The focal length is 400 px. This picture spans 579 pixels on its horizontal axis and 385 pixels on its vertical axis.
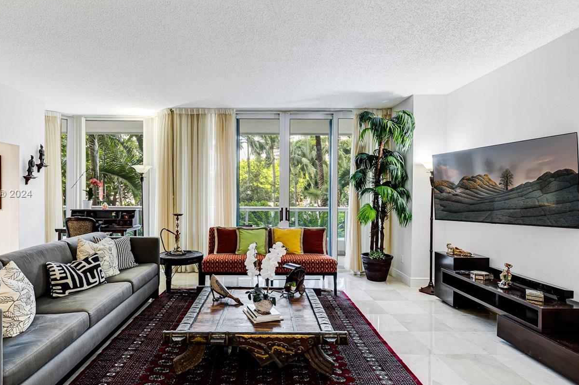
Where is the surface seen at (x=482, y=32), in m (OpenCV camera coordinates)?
(1.56, -1.31, 3.43)

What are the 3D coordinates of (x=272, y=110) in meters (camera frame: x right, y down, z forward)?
(-0.29, -1.31, 6.49)

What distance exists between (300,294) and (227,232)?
2099 millimetres

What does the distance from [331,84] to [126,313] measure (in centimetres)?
342

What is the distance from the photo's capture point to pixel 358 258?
6.47 metres

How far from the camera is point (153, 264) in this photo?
15.2ft

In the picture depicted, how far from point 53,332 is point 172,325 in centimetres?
149

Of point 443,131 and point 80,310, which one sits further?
point 443,131

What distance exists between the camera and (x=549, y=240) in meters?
3.69

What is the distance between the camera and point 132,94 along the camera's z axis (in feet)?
17.5

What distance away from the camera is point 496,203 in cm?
414

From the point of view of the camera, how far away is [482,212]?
14.2 feet

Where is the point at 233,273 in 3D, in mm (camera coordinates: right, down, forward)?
(-706, 1005, 4981)

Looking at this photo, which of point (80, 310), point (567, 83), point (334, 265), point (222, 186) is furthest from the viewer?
point (222, 186)

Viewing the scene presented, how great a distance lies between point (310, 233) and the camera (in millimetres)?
5607

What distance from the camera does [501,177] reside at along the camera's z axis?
13.3 feet

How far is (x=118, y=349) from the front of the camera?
314cm

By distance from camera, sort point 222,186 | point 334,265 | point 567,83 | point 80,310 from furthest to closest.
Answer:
point 222,186, point 334,265, point 567,83, point 80,310

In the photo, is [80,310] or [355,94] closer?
[80,310]

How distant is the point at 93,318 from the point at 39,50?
2.54 meters

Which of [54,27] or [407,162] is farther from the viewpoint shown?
[407,162]

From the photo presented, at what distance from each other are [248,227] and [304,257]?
3.14 feet

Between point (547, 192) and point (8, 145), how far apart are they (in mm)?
6091
